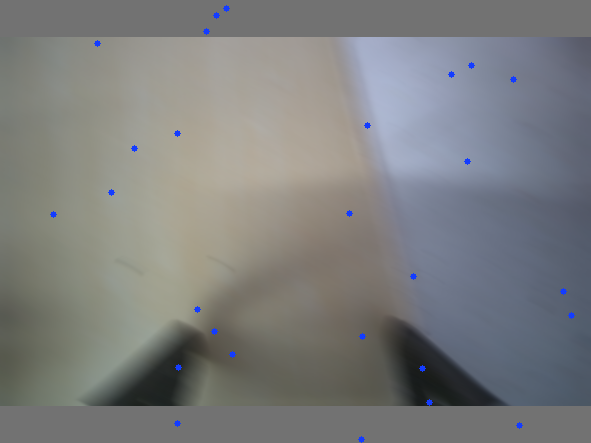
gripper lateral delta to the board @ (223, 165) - left 4 cm
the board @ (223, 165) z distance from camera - 11 cm
